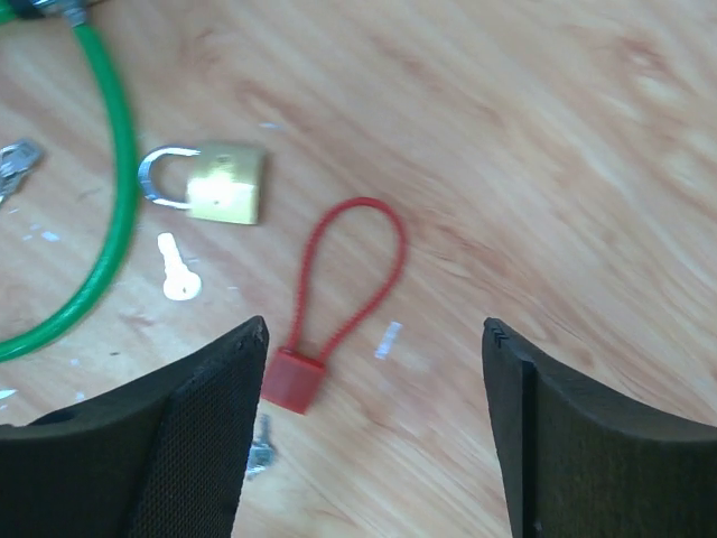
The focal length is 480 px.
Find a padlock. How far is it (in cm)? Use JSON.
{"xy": [223, 187], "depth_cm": 28.8}
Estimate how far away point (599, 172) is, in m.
0.325
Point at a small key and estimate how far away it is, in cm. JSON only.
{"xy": [15, 159], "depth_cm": 28.9}
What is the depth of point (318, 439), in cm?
31.0
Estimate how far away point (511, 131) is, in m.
0.320
